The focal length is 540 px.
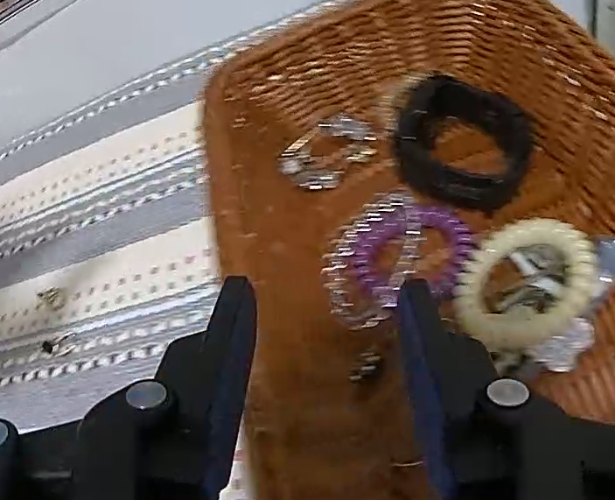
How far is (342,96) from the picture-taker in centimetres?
31.8

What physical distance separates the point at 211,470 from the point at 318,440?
0.381 feet

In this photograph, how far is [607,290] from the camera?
193mm

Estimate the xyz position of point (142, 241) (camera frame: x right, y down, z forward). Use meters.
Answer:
(-0.109, -0.004, 0.346)

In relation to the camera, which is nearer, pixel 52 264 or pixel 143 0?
pixel 52 264

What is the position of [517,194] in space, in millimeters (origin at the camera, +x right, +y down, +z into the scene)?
(98, -24, 237)

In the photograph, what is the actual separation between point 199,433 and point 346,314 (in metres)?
0.163

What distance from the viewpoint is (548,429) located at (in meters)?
0.072

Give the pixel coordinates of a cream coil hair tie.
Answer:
(530,278)

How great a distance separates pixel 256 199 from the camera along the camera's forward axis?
24.8 cm

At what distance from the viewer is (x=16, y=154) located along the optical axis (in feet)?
1.534

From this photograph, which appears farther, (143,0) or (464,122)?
(143,0)

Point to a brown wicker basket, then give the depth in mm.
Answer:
(608, 62), 199 mm

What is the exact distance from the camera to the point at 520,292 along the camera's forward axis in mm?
199

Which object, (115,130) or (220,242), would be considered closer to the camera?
(220,242)

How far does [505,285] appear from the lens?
21.1cm

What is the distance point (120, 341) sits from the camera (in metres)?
0.301

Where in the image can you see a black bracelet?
(461,143)

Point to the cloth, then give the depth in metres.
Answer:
(53, 299), 0.344 metres

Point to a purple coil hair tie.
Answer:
(404,242)

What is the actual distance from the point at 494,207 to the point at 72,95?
0.409 meters

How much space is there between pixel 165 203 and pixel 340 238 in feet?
0.492
